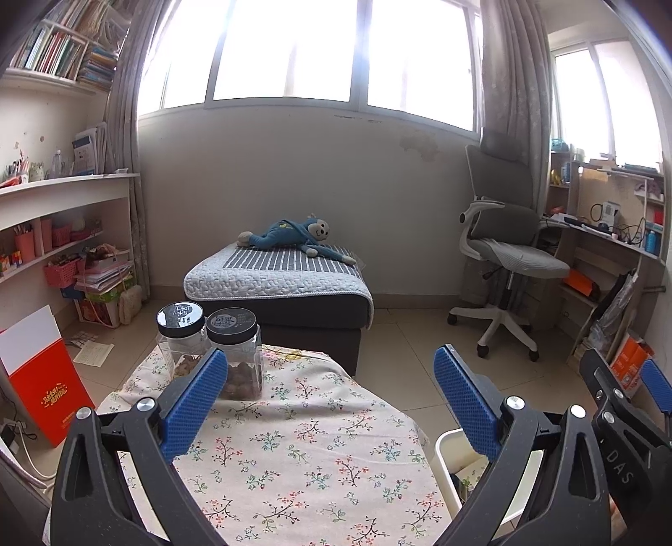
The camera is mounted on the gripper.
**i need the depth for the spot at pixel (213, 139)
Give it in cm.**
Roughly 106.8 centimetres.

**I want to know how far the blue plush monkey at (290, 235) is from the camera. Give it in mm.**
Roughly 988 millimetres.

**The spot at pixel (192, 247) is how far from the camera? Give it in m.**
Roughly 1.237 metres.

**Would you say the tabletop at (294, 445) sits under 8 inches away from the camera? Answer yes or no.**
No.

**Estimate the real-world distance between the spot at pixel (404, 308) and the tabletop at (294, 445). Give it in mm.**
Roughly 1216 millimetres.

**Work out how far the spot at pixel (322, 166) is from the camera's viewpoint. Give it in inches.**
Roughly 46.6 inches.

